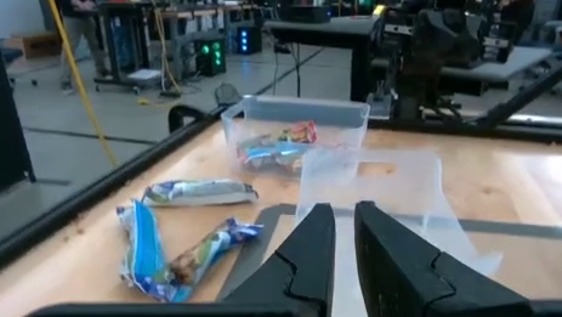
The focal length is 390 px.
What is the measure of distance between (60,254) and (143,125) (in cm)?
322.6

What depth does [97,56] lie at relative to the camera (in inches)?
183.35

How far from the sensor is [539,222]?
1.417 ft

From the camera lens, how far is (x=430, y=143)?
66.4 centimetres

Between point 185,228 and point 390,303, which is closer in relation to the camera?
point 390,303

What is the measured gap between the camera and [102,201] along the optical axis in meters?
0.492

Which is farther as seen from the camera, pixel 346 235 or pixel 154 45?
pixel 154 45

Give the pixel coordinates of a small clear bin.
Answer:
[290, 132]

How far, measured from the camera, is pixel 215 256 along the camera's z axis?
37.5cm

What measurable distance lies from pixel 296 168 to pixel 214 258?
207 mm

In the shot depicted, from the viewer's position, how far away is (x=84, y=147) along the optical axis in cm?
303.8

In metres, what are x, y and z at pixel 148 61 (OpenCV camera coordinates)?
(-1.620, -1.197, 4.891)

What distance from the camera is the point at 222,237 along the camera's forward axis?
1.259 feet

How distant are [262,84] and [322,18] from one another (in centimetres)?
328.4

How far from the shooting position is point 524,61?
3.652ft

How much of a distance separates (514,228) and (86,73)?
549.0cm

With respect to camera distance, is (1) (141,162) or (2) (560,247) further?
(1) (141,162)

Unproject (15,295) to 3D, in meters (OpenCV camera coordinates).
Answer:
(-0.224, 0.115, 0.346)
